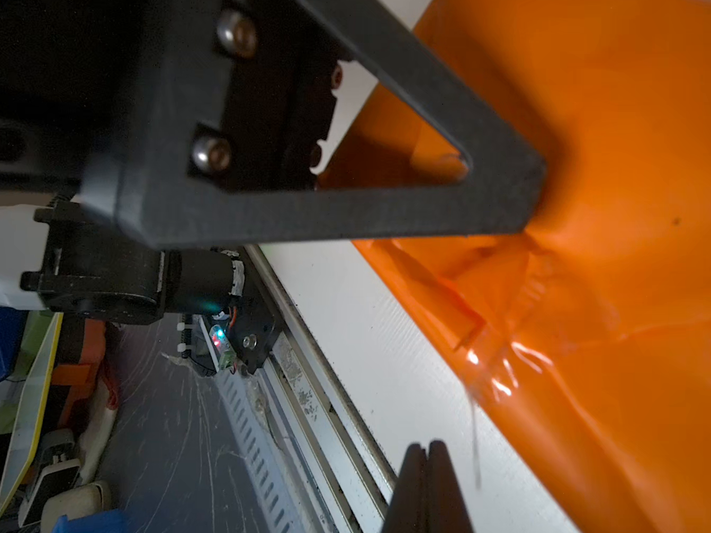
As for point (252, 500) and the paper near (704, 170), the farther away is point (252, 500).
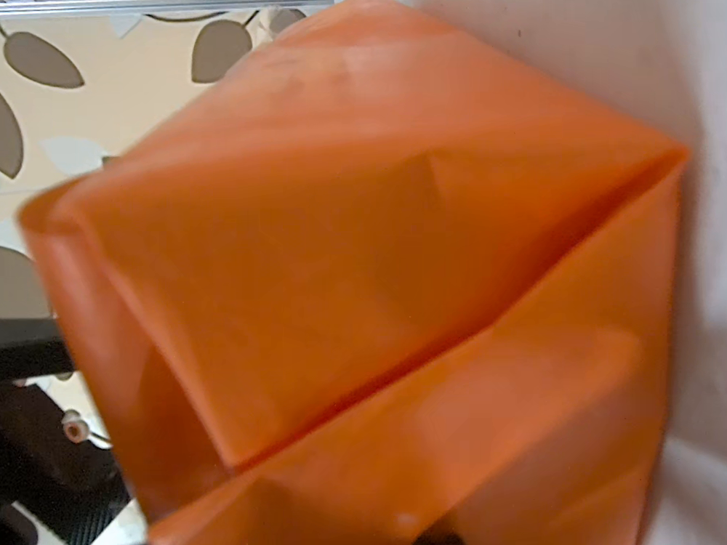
As for point (6, 284) and point (2, 472), the farther away is point (6, 284).
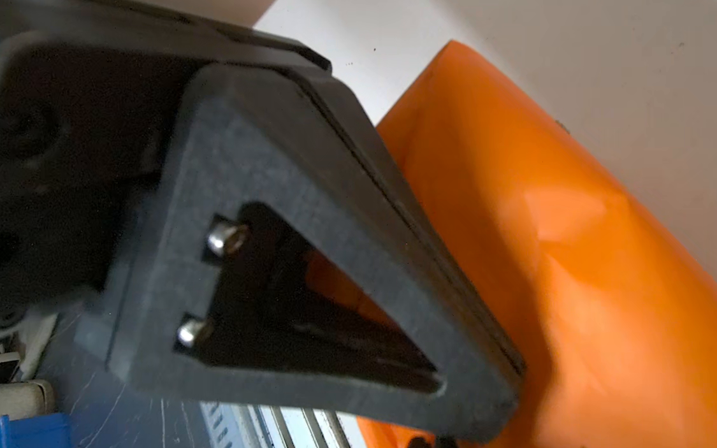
As for the paper near (665, 339) and point (635, 75), the farther away is point (635, 75).
